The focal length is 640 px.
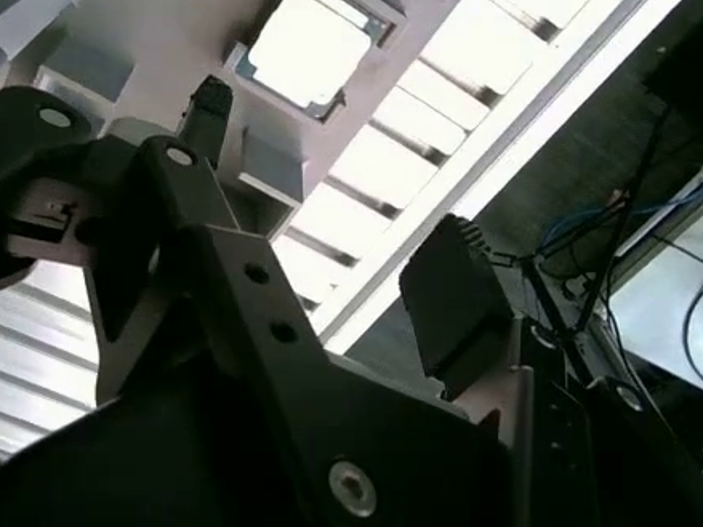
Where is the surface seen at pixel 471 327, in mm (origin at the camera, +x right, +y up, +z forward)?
(24, -13, 131)

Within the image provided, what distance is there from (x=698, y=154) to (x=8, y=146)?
1440 mm

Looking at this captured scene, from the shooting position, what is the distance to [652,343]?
1490 millimetres

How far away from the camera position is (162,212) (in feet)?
0.308

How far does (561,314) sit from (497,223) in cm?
31.2

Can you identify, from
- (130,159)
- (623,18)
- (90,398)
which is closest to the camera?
(130,159)

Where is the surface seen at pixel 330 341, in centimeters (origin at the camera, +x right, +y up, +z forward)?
(-1.4, -4.9, 40.8)

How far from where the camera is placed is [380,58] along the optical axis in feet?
0.951

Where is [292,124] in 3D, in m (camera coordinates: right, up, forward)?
(-0.029, 0.068, 0.306)

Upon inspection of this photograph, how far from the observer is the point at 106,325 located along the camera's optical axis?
0.338 feet

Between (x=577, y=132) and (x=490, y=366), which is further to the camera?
(x=577, y=132)

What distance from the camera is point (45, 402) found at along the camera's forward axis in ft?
1.384

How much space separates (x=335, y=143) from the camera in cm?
31.5

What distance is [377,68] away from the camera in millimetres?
292

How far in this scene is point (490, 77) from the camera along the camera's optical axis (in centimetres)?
30.9

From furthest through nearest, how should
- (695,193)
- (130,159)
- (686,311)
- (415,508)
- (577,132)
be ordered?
(686,311) > (577,132) > (695,193) > (130,159) > (415,508)

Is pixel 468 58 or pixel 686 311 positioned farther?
pixel 686 311

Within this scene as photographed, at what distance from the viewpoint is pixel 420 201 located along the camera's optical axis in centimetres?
34.9

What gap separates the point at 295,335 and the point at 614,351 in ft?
3.939

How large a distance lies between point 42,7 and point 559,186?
130.2 cm

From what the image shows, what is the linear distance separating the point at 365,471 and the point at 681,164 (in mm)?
1426

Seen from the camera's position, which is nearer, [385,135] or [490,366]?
[490,366]

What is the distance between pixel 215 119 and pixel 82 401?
35.4 centimetres
